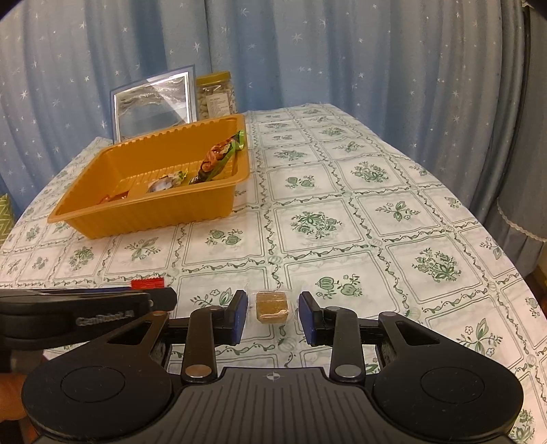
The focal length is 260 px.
farther from viewpoint the jar at pixel <215, 94> vs the orange tray at pixel <124, 167>	The jar
gripper opening for the small brown caramel at pixel <272, 306>	17 mm
distance from the jar at pixel <215, 94> to the orange tray at pixel <124, 167>	260 mm
measured depth of the small brown caramel at pixel <272, 306>	133 mm
